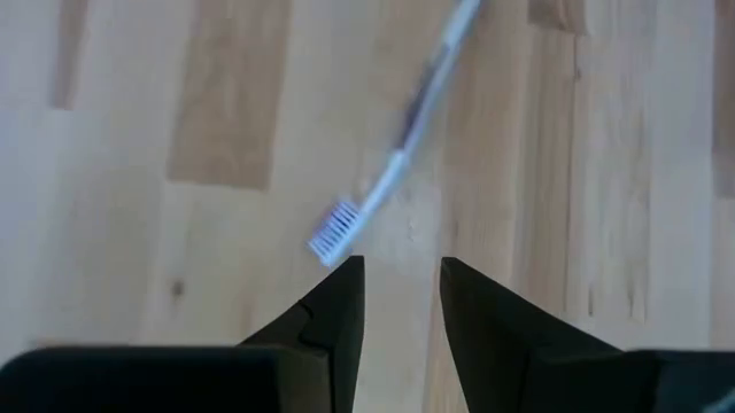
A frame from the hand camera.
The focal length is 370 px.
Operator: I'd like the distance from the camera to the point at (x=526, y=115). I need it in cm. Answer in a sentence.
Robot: The point at (x=526, y=115) appears at a camera distance of 21 centimeters.
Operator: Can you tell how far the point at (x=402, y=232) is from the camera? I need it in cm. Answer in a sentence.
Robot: The point at (x=402, y=232) has a depth from the camera of 19 centimeters.
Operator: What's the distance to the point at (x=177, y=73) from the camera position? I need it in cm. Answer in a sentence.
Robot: The point at (x=177, y=73) is at a depth of 18 centimeters.
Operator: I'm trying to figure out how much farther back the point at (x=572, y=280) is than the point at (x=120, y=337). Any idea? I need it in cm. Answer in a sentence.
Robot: The point at (x=572, y=280) sits deeper in the scene than the point at (x=120, y=337), by 4 centimeters.
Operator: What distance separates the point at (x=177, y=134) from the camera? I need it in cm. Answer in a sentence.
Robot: The point at (x=177, y=134) has a depth from the camera of 17 centimeters.
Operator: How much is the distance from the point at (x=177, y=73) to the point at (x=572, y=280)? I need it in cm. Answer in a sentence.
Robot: distance from the point at (x=177, y=73) to the point at (x=572, y=280) is roughly 23 centimeters
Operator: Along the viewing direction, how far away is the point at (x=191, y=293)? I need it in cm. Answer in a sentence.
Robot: The depth of the point at (x=191, y=293) is 17 centimeters.
